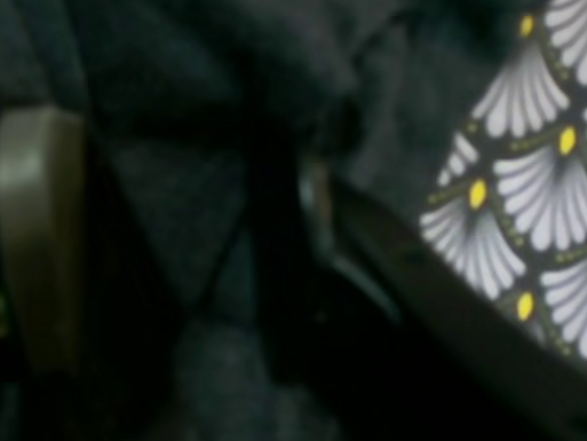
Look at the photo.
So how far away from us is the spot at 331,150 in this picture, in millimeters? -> 107
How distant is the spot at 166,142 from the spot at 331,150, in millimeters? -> 27
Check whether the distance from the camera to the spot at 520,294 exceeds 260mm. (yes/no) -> no
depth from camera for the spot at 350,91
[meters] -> 0.102
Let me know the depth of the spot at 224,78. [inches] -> 3.8
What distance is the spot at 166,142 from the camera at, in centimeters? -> 10.1
